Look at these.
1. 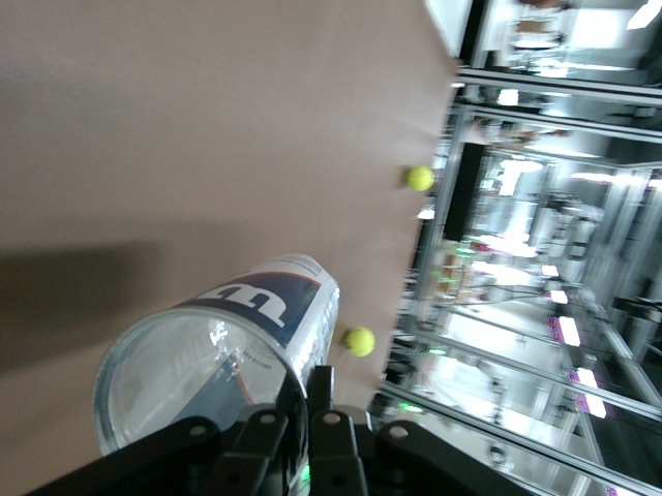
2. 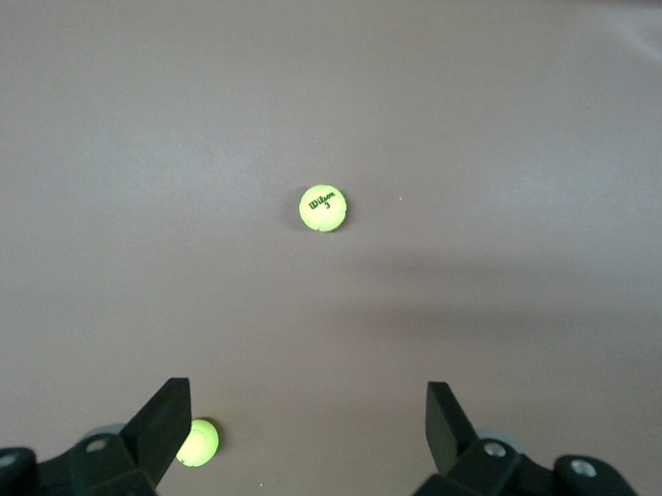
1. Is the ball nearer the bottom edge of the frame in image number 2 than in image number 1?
No.
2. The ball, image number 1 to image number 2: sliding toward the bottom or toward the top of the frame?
Toward the top.
